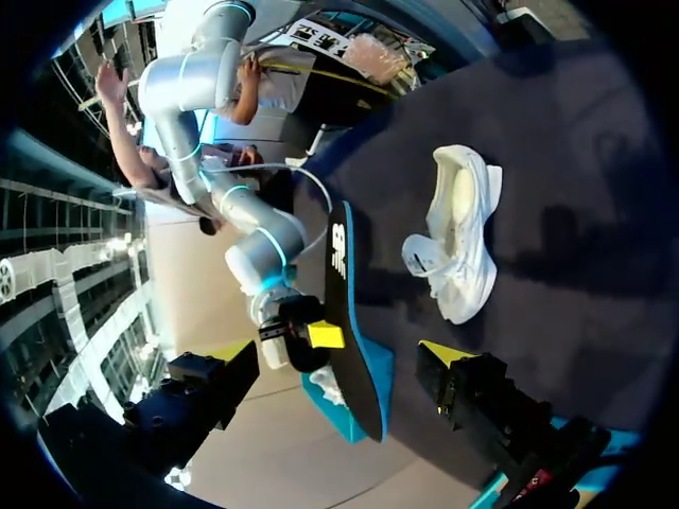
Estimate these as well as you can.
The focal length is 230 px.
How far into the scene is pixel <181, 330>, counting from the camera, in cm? ~209.3 centimetres
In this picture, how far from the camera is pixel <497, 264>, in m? ~0.307 metres
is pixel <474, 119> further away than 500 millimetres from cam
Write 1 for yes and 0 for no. 0
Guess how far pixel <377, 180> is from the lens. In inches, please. ~21.6 inches
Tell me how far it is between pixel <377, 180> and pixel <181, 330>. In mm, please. ~2691 millimetres
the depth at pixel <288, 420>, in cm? ~176.8 centimetres
